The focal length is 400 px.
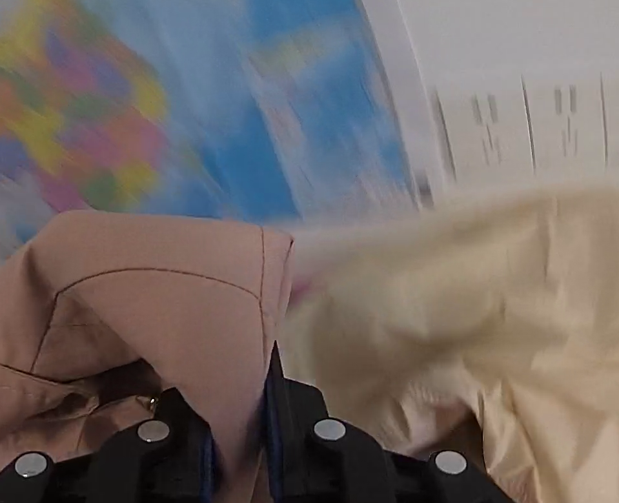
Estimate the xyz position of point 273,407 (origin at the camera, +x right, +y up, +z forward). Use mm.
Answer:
(-7, -35, 85)

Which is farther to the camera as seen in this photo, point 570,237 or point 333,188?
point 333,188

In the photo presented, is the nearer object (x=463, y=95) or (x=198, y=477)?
(x=198, y=477)

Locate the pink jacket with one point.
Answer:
[143, 315]

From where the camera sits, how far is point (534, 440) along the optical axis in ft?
0.751

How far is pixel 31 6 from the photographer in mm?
396

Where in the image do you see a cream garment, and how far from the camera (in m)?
[556,341], 0.232 m

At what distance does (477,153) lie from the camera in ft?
1.177

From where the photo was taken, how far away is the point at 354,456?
6.6 cm

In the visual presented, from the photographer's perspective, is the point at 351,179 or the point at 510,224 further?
the point at 351,179

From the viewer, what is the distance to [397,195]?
0.418 meters

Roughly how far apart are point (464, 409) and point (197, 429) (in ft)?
0.840

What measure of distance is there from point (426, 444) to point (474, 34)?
359 mm

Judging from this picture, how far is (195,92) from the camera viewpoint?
1.382 feet

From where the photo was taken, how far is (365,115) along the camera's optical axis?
37.9 cm

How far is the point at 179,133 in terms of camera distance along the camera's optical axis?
0.462 meters

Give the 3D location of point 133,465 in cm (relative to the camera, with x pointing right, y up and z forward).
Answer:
(-3.0, -3.9, 5.8)

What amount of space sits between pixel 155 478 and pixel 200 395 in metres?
0.025

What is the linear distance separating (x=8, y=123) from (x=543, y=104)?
81.1 cm
